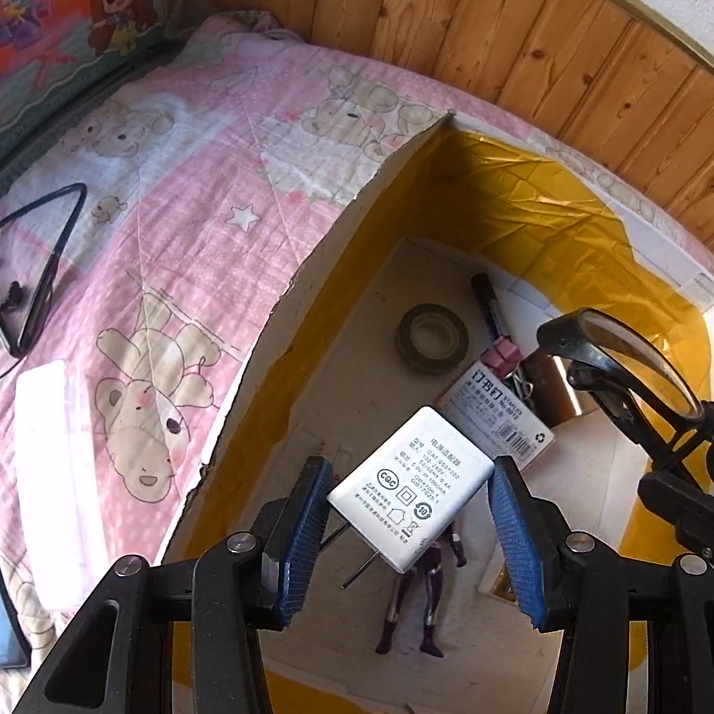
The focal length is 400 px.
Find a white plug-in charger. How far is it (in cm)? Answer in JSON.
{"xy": [411, 487], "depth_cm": 10.5}
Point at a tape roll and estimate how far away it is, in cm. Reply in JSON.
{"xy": [432, 341], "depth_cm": 25.8}
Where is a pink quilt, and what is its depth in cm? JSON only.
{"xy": [218, 167], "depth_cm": 28.2}
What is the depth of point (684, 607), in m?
0.051
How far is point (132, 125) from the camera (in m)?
0.280
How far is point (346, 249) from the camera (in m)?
0.166
